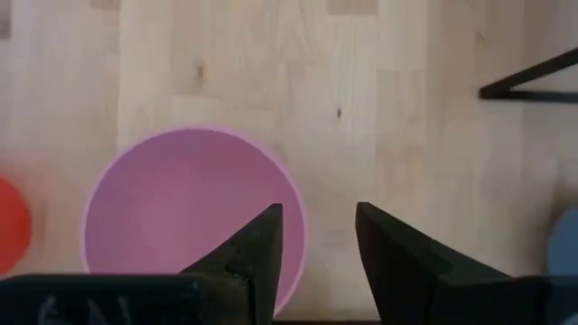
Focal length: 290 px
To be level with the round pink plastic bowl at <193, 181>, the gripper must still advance fourteen centimetres.
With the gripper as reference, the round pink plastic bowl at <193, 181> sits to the left.
